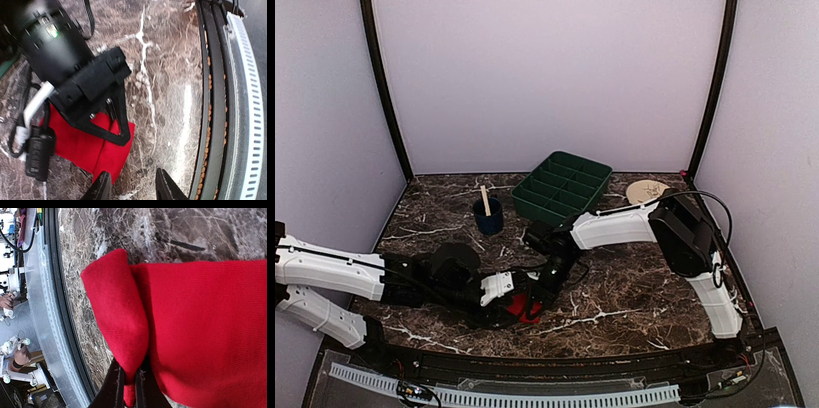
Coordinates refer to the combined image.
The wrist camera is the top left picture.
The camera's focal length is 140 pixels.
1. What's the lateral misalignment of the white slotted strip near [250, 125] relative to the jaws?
right by 18.7 centimeters
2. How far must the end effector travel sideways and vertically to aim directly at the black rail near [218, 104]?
right by 13.0 centimeters; up by 0.3 centimeters
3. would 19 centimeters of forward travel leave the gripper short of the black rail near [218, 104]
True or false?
false
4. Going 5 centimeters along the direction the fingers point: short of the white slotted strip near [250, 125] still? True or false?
true
